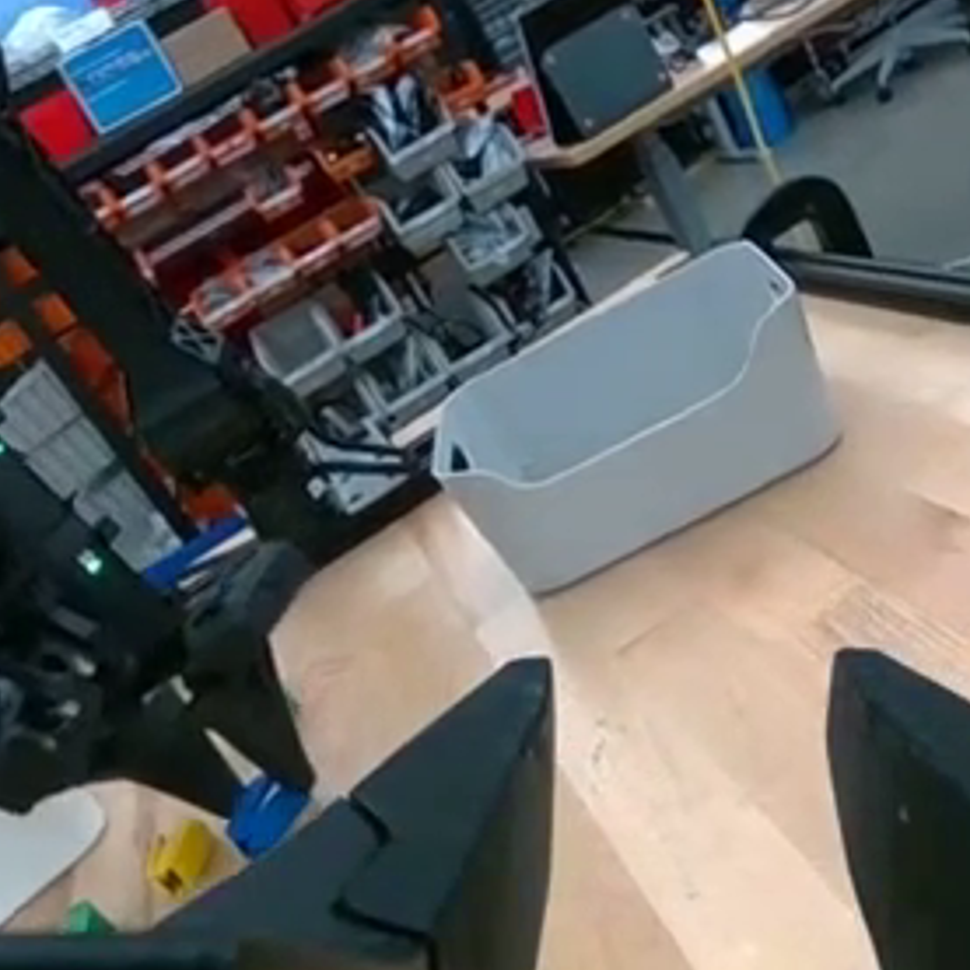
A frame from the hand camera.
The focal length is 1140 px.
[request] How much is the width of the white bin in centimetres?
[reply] Just about 18.1 cm.
